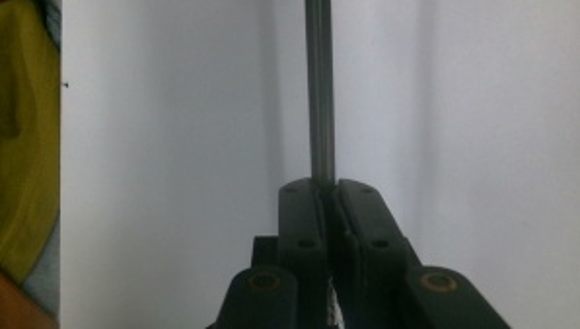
The distance separating the rod at pixel (320, 73) and point (232, 170) is roughly 7.6 cm.
The distance separating point (543, 88) and point (51, 59) is roughly 24.2 cm.
The distance separating point (320, 117) and point (292, 281) is roughly 4.4 cm.
The distance separating point (98, 36) and point (123, 32) is roughly 1.0 cm.
The rod at pixel (320, 73) sits 9.6 cm from the camera.
